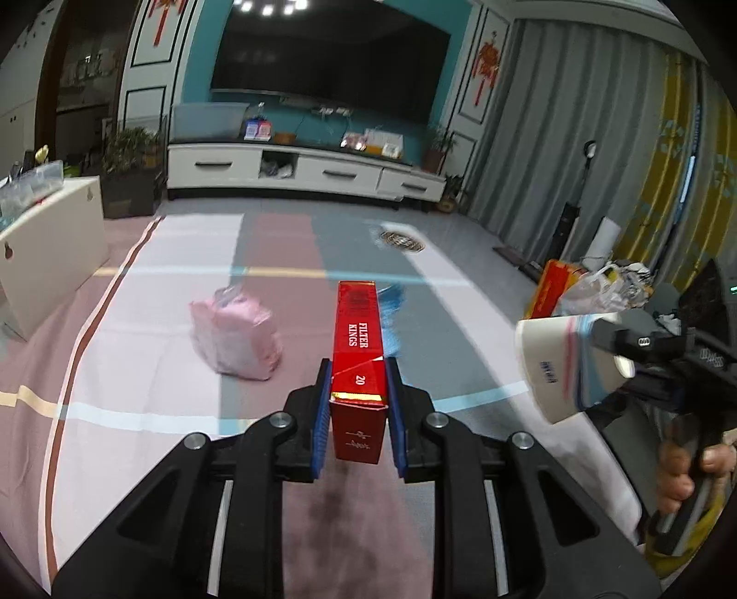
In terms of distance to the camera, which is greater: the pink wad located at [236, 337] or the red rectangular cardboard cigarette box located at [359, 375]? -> pink wad
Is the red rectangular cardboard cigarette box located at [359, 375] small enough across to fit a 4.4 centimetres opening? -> yes
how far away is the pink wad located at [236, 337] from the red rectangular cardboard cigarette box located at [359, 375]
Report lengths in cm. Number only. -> 12.2
